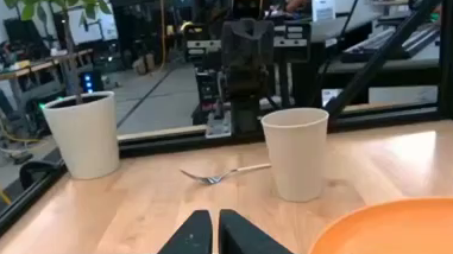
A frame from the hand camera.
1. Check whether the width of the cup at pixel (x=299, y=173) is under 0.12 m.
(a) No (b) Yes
(b) Yes
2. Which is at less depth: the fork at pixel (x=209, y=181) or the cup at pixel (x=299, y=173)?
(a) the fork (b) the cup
(b) the cup
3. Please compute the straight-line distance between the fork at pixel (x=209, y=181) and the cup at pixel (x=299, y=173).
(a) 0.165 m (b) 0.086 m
(a) 0.165 m
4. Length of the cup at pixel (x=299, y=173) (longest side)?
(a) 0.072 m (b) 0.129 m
(b) 0.129 m
